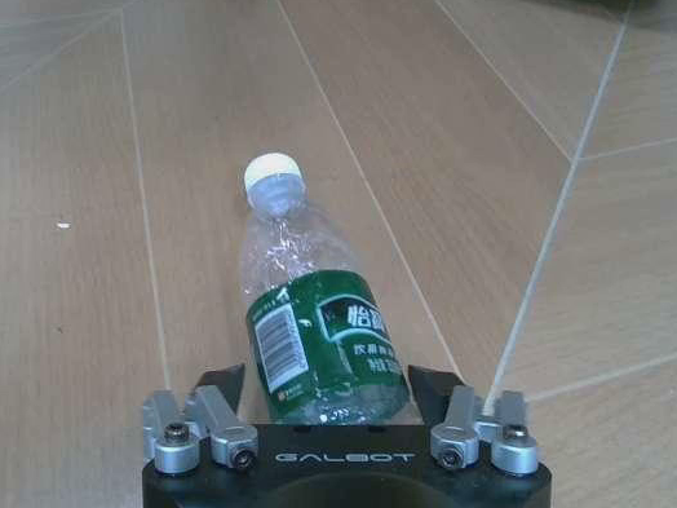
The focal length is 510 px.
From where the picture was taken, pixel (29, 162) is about 33.6 centimeters away.
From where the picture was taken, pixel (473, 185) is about 34.3 centimeters away.
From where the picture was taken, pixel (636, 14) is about 47.7 centimeters away.
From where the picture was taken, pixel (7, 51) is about 41.1 centimeters away.
